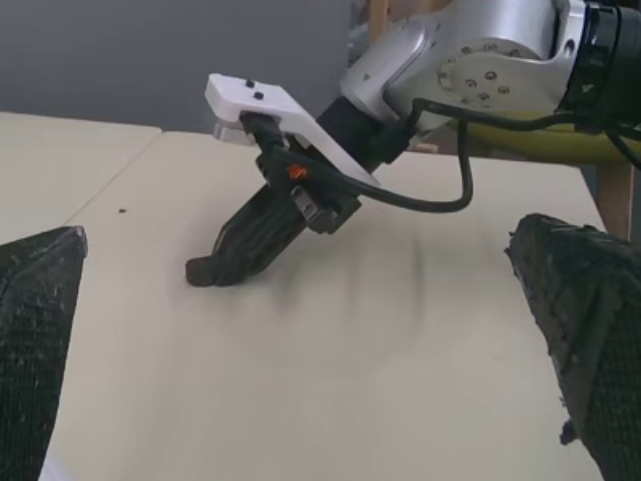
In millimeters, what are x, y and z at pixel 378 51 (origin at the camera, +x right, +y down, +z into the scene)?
(33, -108, 359)

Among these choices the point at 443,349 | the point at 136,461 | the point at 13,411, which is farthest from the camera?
the point at 443,349

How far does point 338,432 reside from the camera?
302 mm

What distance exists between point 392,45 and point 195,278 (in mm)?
182

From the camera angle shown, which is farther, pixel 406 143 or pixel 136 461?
pixel 406 143

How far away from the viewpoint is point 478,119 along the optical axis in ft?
1.119

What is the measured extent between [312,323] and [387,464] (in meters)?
0.099

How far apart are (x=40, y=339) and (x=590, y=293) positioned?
0.070 metres

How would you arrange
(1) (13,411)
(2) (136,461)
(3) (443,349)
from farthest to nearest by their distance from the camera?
(3) (443,349)
(2) (136,461)
(1) (13,411)

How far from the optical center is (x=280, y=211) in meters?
0.371

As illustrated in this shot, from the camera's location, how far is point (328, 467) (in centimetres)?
28.4

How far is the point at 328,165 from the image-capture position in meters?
0.347

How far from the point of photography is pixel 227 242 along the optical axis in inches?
15.03

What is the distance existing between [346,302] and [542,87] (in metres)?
0.162

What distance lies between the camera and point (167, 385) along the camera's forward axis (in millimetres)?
319

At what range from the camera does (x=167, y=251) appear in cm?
42.3

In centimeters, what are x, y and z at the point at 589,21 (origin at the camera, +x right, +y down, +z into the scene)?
(12.9, -10.6, 30.9)

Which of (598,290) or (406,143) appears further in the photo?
(406,143)

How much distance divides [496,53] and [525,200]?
215mm

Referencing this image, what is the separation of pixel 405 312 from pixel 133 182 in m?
0.264

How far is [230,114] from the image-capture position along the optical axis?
12.79 inches

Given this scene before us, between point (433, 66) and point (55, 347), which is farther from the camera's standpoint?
point (433, 66)

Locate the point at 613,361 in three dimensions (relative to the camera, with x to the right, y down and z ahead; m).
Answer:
(0.035, 0.015, 0.081)
